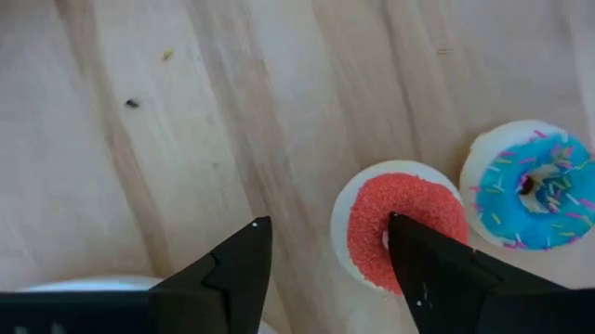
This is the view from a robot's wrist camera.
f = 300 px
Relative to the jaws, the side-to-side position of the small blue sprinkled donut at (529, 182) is 8 cm to the right.
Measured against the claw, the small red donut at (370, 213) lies right.
